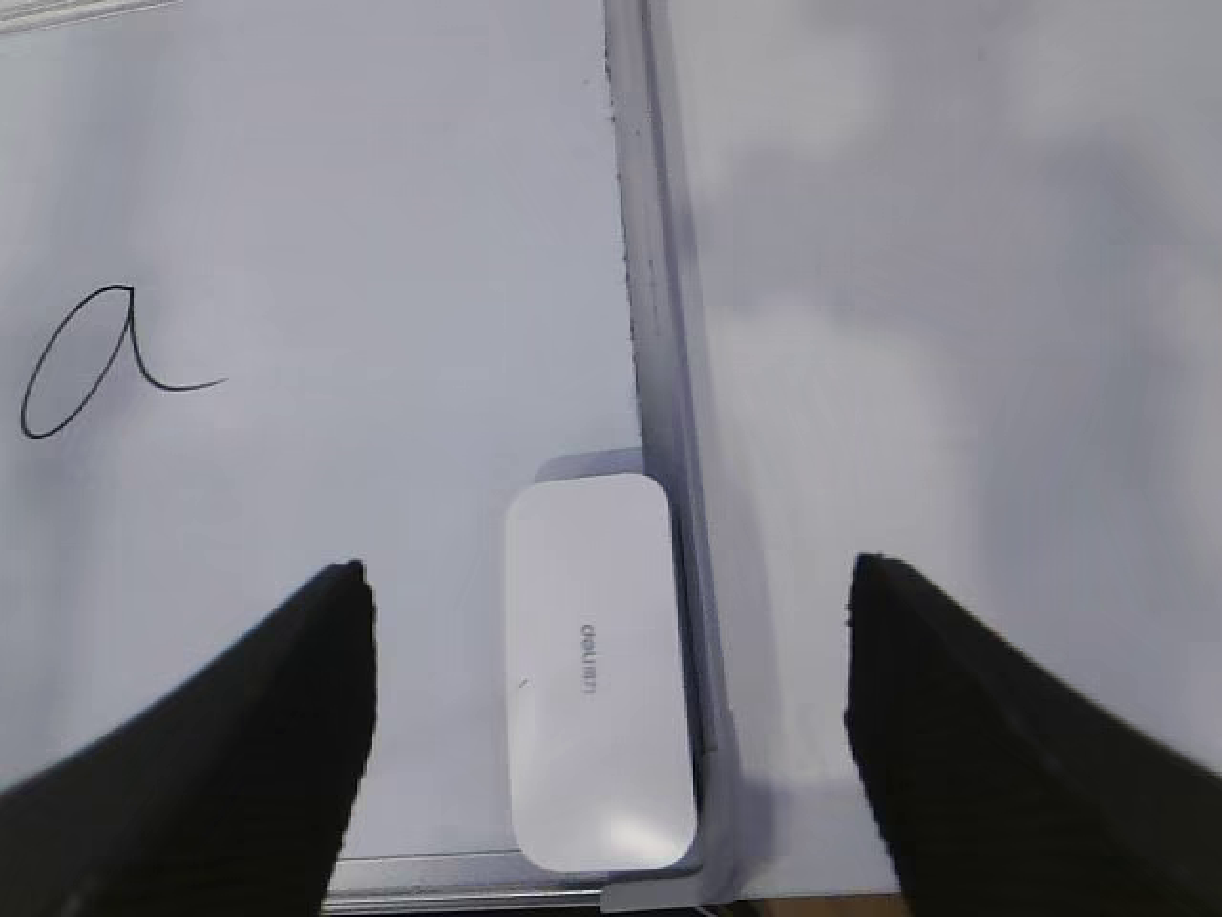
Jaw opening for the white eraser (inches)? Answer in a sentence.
It measures about 2.4 inches.
